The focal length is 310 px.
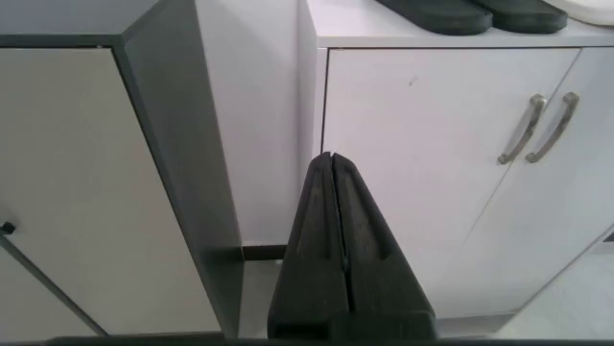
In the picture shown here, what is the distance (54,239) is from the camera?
0.357 m

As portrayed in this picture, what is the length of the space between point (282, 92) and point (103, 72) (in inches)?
10.74

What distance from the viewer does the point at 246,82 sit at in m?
0.466

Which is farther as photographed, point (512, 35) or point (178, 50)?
point (178, 50)

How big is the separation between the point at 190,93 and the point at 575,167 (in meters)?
0.437

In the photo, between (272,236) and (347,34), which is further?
(272,236)

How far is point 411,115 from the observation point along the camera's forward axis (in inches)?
10.88

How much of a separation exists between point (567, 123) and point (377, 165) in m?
0.171

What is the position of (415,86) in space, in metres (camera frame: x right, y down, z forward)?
(0.090, -0.074, 0.258)

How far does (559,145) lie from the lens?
30.6 centimetres

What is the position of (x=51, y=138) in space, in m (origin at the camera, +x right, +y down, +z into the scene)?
(-0.224, -0.033, 0.274)

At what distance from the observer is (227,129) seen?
515mm

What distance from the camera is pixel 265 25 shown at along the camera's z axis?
0.418 m

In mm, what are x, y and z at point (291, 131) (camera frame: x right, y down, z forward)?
(-25, -76, 524)

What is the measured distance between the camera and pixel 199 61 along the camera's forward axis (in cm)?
41.6

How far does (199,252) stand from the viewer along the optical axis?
403 millimetres

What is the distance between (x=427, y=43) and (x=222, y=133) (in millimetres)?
366

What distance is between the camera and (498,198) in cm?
35.0

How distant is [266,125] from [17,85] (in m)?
0.315

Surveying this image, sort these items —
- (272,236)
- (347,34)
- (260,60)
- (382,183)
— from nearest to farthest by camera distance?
(347,34)
(382,183)
(260,60)
(272,236)

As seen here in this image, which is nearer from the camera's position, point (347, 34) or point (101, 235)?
point (347, 34)

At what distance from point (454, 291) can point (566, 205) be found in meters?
0.204

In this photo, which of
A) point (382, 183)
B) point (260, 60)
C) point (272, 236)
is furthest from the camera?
point (272, 236)
